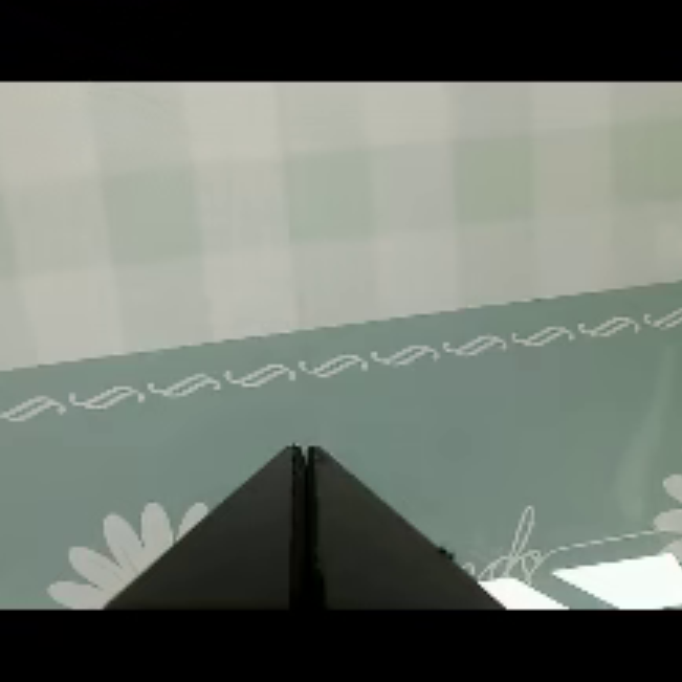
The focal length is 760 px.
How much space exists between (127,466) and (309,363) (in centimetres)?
9.6

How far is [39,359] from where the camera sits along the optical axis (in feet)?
1.067

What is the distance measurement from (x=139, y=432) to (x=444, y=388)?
145mm

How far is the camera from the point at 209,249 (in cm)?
33.1

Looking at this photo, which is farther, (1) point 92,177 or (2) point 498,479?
(2) point 498,479

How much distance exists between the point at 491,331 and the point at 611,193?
86 mm

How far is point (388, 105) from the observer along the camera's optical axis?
0.336 m

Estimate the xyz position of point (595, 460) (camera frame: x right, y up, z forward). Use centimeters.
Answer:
(13.0, -6.1, 38.9)

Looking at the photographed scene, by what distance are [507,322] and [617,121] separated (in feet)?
0.347

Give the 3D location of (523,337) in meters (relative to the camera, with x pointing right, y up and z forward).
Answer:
(0.088, 0.001, 0.369)

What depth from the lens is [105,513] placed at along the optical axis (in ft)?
1.122

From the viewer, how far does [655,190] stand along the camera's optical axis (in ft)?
1.210

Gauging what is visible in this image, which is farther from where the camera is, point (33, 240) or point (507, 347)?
point (507, 347)

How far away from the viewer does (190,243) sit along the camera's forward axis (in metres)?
0.329

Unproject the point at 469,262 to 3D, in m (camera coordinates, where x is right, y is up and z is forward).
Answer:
(0.060, 0.037, 0.357)

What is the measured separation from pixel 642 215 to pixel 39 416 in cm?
29.7

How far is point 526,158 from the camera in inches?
13.90

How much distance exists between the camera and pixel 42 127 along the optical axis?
30.9cm

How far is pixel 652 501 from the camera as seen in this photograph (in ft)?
1.312

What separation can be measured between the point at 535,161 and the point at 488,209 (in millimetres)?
31
